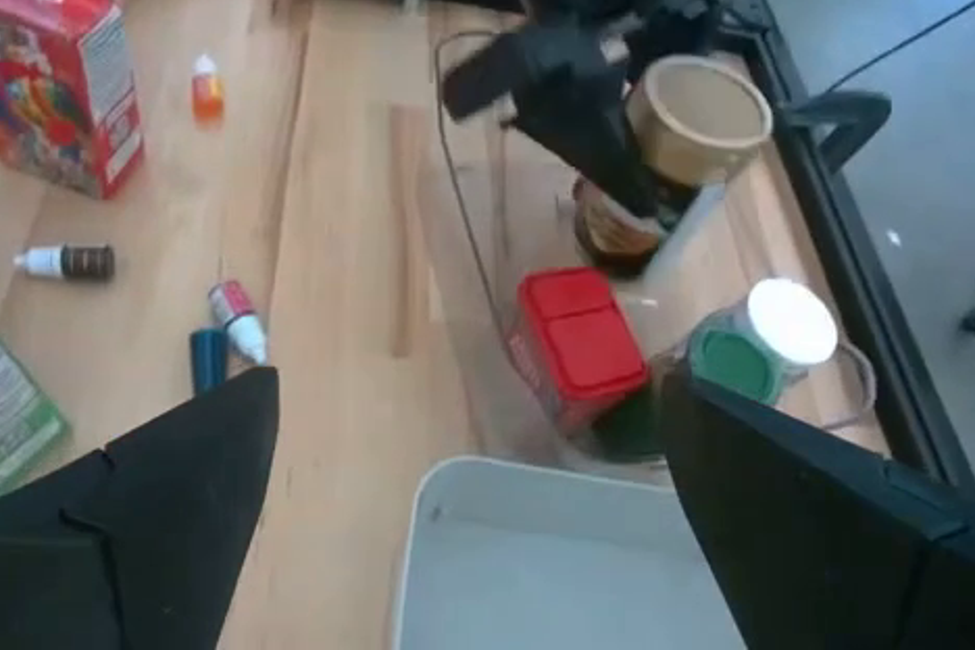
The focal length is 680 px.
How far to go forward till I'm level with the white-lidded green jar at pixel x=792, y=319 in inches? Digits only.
7.5

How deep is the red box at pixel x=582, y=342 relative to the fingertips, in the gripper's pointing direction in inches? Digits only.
7.4

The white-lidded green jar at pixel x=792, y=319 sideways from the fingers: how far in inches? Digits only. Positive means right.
+6.4

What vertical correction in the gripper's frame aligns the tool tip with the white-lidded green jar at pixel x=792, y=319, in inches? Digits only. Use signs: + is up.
-2.8

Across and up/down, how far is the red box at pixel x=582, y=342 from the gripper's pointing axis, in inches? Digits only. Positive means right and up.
[+2.5, -3.3]

